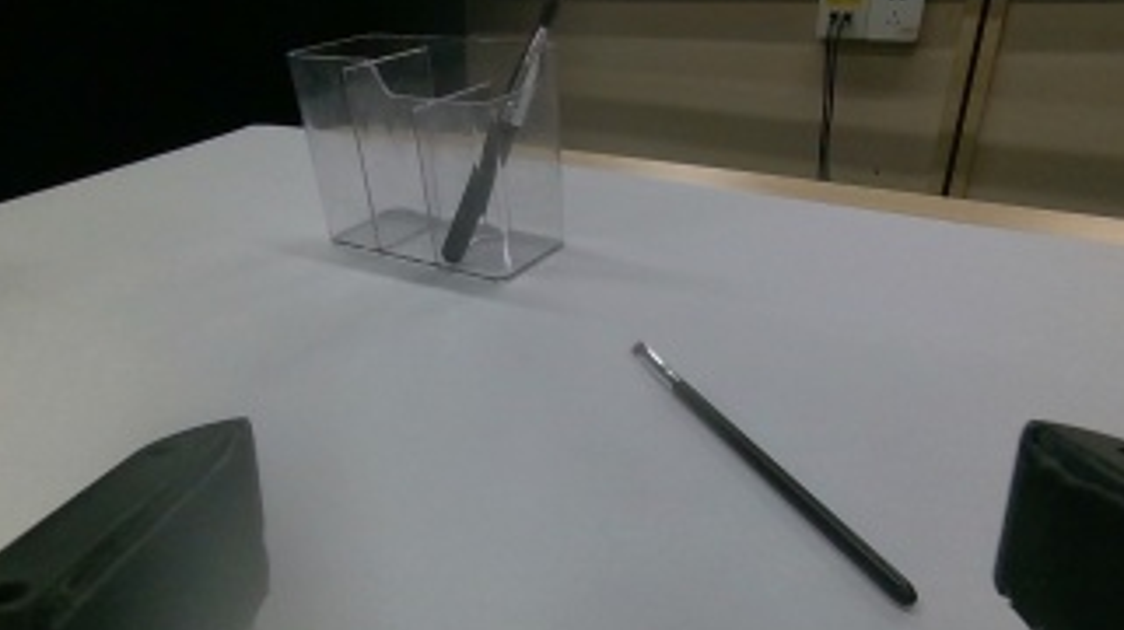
To pick up the holder at (407, 99), how wide is it across? Measure in cm.
13.0 cm
I'd like the distance from the camera to the holder at (407, 99). Measure in cm.
34.1 cm
